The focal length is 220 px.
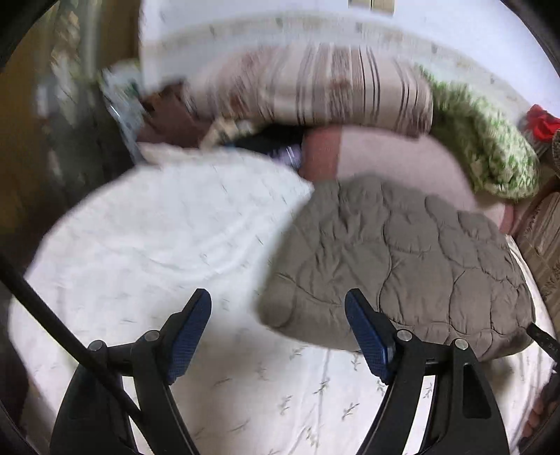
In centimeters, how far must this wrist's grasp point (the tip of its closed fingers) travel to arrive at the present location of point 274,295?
8.7

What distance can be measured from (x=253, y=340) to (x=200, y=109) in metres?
0.642

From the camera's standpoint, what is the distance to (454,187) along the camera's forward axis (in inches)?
18.39

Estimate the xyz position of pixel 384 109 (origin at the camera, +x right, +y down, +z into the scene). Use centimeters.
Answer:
(27.7, -32.6, 44.6)

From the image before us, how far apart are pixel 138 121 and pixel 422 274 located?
92.5 cm

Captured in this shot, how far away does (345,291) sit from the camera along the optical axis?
20.8 cm

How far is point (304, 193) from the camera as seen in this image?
0.519m

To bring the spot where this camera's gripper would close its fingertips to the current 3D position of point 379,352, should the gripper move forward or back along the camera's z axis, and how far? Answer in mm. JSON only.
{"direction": "back", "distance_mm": 64}

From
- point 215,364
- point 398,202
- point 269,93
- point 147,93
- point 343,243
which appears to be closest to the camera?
point 215,364

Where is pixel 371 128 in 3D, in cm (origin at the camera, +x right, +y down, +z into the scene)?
(26.0, -29.4, 51.3)

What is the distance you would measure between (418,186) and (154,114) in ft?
2.785

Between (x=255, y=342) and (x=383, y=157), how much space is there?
530mm

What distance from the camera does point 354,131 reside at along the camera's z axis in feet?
1.713

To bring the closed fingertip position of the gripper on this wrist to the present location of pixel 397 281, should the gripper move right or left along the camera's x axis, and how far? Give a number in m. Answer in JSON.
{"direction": "right", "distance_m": 0.130}

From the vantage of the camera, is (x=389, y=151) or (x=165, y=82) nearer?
(x=389, y=151)

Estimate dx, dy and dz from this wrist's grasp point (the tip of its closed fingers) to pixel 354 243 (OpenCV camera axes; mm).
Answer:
(93, -23, 122)

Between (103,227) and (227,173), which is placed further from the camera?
(227,173)

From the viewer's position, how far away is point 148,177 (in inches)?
20.57

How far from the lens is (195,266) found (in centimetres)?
31.6

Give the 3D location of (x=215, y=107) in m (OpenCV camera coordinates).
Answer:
(-0.194, -0.380, 0.549)

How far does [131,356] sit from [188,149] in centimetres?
64.9

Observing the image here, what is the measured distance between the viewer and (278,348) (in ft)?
0.766

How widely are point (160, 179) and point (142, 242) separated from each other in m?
0.256

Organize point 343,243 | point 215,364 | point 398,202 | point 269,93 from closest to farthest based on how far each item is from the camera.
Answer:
point 215,364 → point 343,243 → point 398,202 → point 269,93

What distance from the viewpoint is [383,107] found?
0.443m

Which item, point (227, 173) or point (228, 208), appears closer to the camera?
point (228, 208)

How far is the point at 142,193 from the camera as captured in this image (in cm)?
46.6
